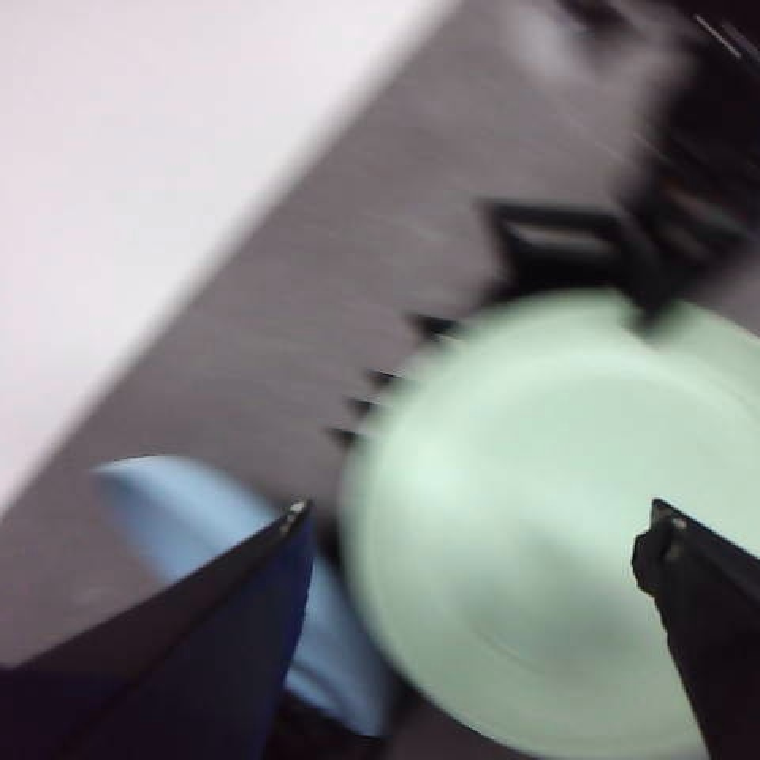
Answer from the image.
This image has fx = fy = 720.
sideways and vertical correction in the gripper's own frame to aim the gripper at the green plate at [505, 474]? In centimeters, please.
right by 1.2 cm / down by 8.9 cm
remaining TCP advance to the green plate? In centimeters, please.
approx. 18.9 cm
